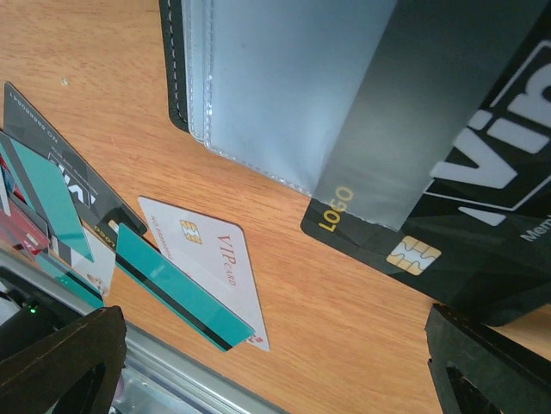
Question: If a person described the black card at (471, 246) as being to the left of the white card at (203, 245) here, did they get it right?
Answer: no

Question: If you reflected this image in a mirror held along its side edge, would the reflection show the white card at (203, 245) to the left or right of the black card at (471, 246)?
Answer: right

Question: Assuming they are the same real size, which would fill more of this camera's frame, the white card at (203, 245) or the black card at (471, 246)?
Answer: the black card

